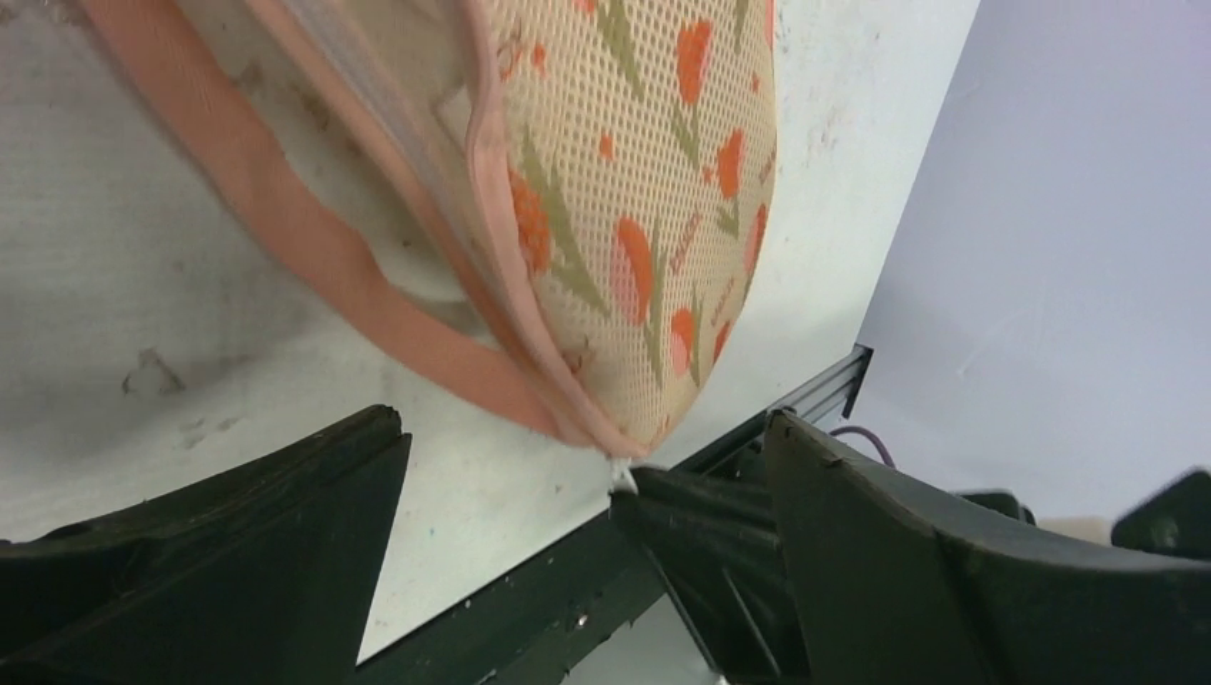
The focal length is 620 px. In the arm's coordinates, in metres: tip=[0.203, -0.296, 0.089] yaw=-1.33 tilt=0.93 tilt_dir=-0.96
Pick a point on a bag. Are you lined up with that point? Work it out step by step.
Bag: at (561, 122)
Spot straight below the gripper: (391, 315)
Gap right in the picture ~ 0.015 m
Gap up in the picture ~ 0.064 m
Picture right, in the arm's axes = (cos(yaw), sin(yaw)) = (cos(-1.33), sin(-1.33)) = (0.238, -0.971)
Picture up, in the arm's axes = (-sin(yaw), cos(yaw)) = (0.971, 0.238)
Move = gap right * picture right + gap up * picture up = 0.015 * (0.238, -0.971) + 0.064 * (0.971, 0.238) = (0.066, 0.001) m
Goal = tip + move = (0.203, -0.296) + (0.066, 0.001) = (0.269, -0.295) m
Length of the move = sqrt(0.066**2 + 0.001**2) = 0.066 m
Lined up (within 0.02 m)? 0.066 >= 0.02, so no
